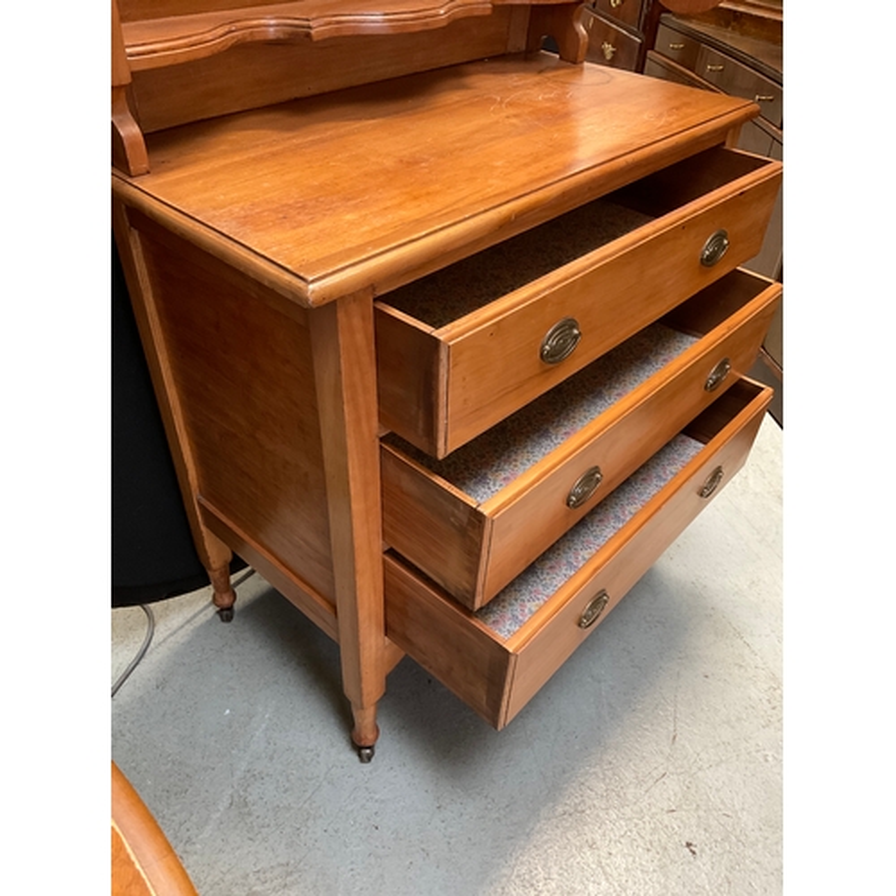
<question>Please estimate how far the wooden top surface near (414,167) lies from the middle open drawer near (567,443).
(a) 0.1 metres (b) 0.5 metres (c) 0.2 metres (d) 0.3 metres</question>
<answer>b</answer>
<question>Please estimate how far the tapered wooden leg near (352,499) lies from the open drawer near (561,294).
(a) 1.4 metres (b) 2.4 metres (c) 0.8 metres (d) 0.4 metres</question>
<answer>d</answer>
<question>Please estimate how far the spot at pixel (158,721) lies from the spot at pixel (260,328).
(a) 10.7 metres (b) 2.2 metres (c) 1.0 metres (d) 4.9 metres</question>
<answer>c</answer>
